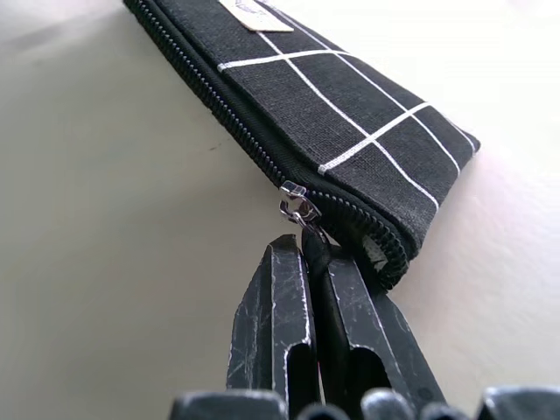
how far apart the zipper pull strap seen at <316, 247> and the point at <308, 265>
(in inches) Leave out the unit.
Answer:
0.2
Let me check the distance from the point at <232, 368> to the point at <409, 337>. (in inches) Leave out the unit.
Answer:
1.2
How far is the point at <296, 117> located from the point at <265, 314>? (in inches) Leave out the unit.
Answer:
2.4
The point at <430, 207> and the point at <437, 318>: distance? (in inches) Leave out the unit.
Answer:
1.6
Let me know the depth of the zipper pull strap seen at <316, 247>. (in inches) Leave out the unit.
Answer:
3.3
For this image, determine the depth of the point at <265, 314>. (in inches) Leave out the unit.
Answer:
2.5
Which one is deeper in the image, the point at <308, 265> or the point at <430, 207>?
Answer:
point at <430, 207>
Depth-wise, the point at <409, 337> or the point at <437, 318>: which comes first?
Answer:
point at <409, 337>
